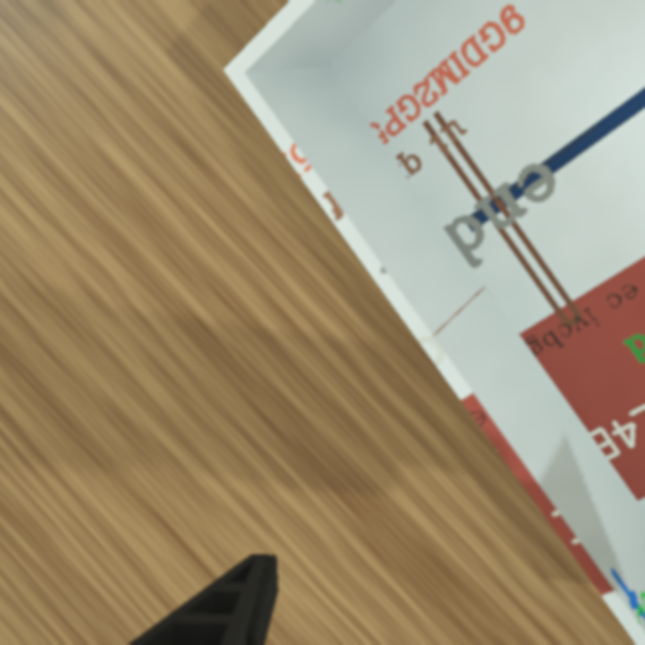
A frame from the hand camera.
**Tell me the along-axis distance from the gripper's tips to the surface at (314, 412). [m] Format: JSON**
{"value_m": 0.076}

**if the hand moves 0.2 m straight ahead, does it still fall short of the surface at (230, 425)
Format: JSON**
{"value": false}

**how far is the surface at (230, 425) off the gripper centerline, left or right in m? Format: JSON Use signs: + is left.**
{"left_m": 0.062}

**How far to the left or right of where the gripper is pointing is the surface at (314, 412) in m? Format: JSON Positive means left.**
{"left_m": 0.037}

